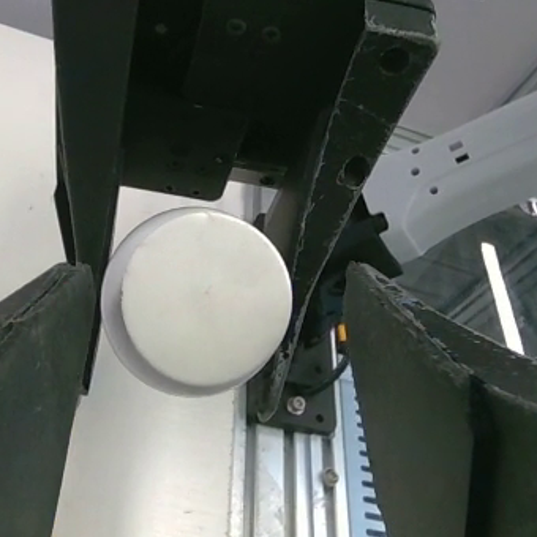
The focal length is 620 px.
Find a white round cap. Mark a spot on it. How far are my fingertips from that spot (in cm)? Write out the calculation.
Where the fingertips would meet: at (215, 277), depth ≈ 14.9 cm
White round cap: at (195, 286), depth ≈ 13.9 cm
Ahead = object depth − fingertip depth = 13.9 − 14.9 = -1.0 cm
Right of the fingertips ≈ -0.5 cm
Down from the fingertips ≈ 0.1 cm
Total distance = √(ahead² + right² + down²) = √((-1.0)² + (-0.5)² + 0.1²) = 1.1 cm
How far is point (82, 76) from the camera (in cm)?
16.0
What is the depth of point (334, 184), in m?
0.176
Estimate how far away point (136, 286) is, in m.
0.138
